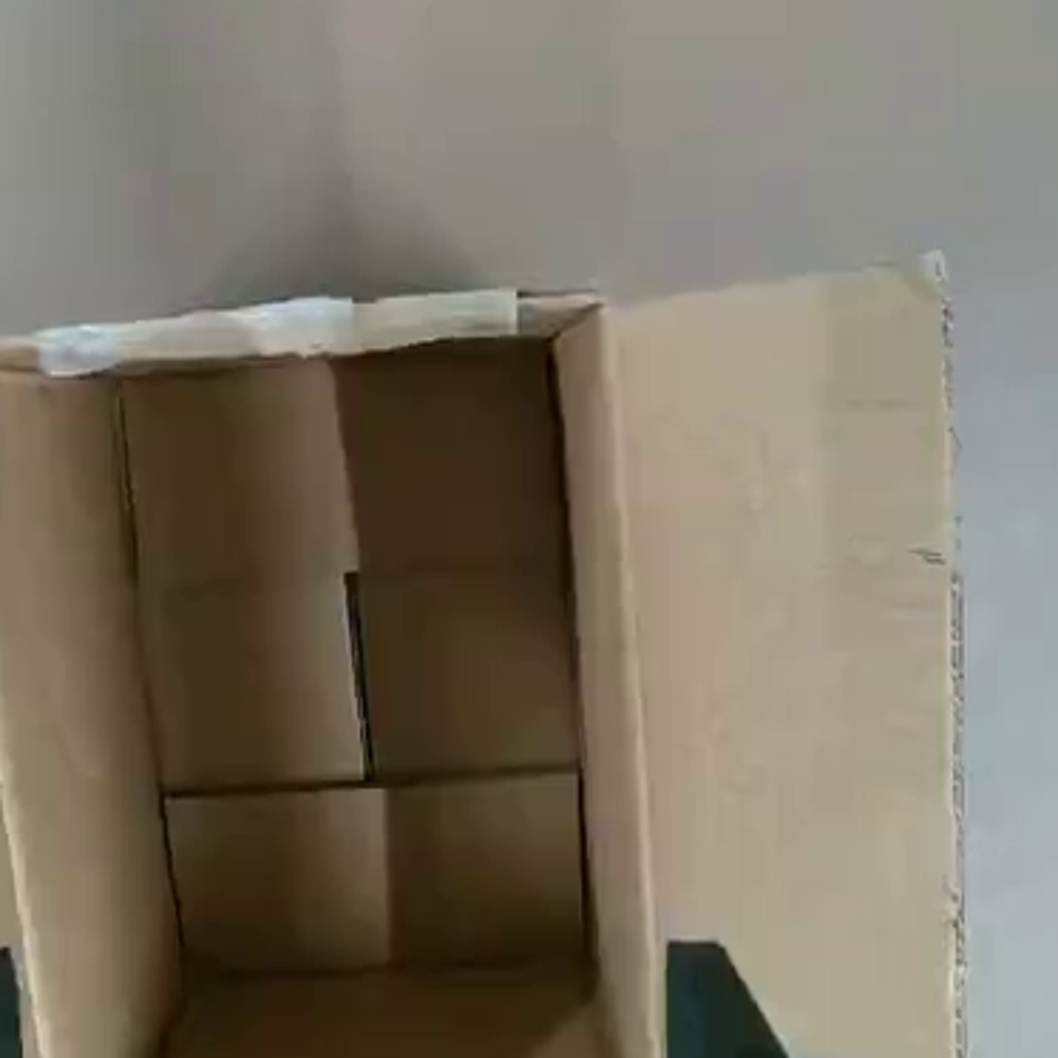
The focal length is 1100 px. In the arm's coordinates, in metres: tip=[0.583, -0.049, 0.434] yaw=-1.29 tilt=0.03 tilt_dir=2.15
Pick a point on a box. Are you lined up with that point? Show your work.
Box: pixel (43, 736)
Going straight down, the gripper lands at: (425, 569)
Gap right in the image: about -0.147 m
Gap up in the image: about -0.046 m
Image right, in the arm's axes = (cos(yaw), sin(yaw)) = (cos(-1.29), sin(-1.29)) = (0.277, -0.961)
Image up, in the arm's axes = (-sin(yaw), cos(yaw)) = (0.961, 0.277)
Move = gap right * image right + gap up * image up = -0.147 * (0.277, -0.961) + (-0.046) * (0.961, 0.277) = (-0.085, 0.129) m
Goal = tip + move = (0.583, -0.049) + (-0.085, 0.129) = (0.498, 0.080) m
Length of the move = sqrt((-0.085)^2 + 0.129^2) = 0.154 m
Lined up (within 0.02 m)? 0.154 >= 0.02, so no
